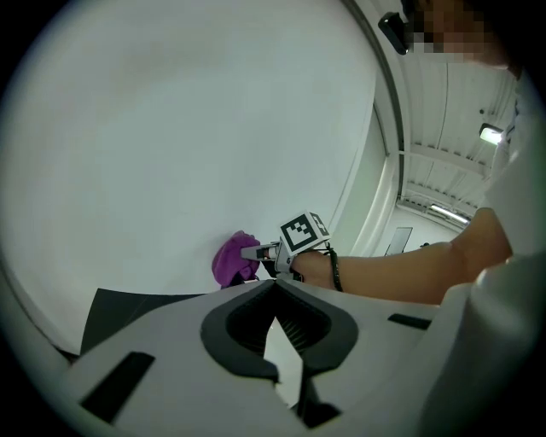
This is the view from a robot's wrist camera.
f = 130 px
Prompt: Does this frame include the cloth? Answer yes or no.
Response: yes

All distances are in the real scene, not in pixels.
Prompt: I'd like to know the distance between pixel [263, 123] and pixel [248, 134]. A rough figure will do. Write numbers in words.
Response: six centimetres

